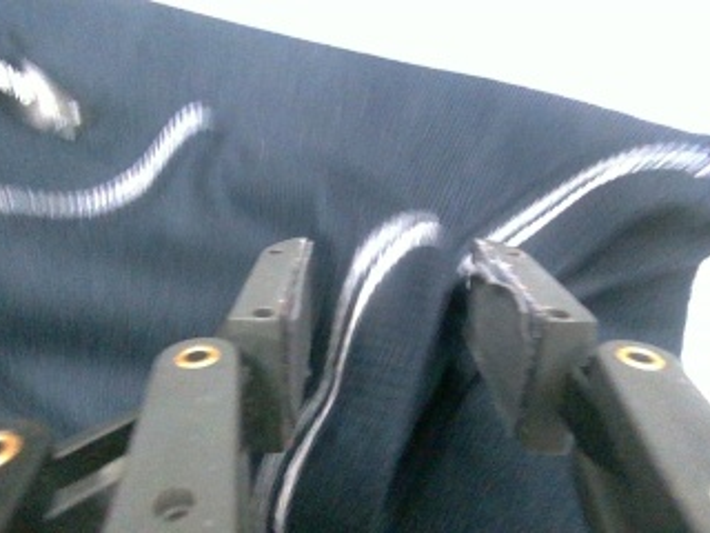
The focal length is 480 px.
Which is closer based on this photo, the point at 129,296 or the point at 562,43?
the point at 129,296

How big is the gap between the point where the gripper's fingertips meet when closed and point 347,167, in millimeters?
66

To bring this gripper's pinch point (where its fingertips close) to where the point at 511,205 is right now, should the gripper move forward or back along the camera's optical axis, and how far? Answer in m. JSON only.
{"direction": "forward", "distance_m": 0.030}

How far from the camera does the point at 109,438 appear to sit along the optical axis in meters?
0.07

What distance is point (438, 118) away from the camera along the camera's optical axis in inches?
6.64

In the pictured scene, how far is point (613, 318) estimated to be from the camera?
0.422 feet

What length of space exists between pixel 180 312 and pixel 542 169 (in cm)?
11.5

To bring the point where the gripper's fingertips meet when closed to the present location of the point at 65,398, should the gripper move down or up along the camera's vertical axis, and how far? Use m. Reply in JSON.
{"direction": "down", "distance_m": 0.027}

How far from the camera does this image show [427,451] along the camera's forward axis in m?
0.11

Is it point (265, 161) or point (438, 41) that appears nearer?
point (265, 161)

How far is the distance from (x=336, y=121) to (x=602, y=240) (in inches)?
3.80

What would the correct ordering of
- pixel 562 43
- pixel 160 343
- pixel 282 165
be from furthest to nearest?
1. pixel 562 43
2. pixel 282 165
3. pixel 160 343

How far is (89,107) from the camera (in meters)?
0.18

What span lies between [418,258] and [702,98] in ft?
0.56

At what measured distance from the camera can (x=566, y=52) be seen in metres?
0.23

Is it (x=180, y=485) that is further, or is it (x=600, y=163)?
(x=600, y=163)

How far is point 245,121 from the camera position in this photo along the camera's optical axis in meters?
0.18

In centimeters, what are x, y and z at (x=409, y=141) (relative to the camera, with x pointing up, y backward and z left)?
(4.3, -16.6, -1.9)

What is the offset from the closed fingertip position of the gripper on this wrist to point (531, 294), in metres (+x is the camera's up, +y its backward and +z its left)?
(0.002, 0.032, -0.021)

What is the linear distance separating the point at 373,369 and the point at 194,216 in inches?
3.43

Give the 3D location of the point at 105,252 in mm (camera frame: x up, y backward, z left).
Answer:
(5, -152, 79)

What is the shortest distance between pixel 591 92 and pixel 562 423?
186 mm

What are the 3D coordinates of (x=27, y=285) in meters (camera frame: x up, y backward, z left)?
(-0.006, -0.140, 0.096)

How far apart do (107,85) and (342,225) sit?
0.12 metres

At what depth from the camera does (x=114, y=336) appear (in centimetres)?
13.0

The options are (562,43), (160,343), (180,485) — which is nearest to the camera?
(180,485)

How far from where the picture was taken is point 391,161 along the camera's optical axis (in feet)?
0.54
